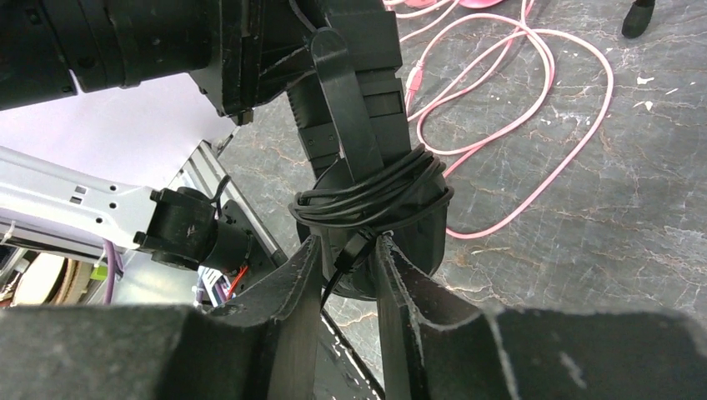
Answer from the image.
Do you think the spot at (604, 67) or the spot at (389, 101) is closer to the camera?
the spot at (389, 101)

How long would a straight line from the spot at (604, 67) to the spot at (389, 101) be?
11.1 inches

Is it the spot at (29, 40) or the spot at (268, 224) that's farther from the camera?
the spot at (268, 224)

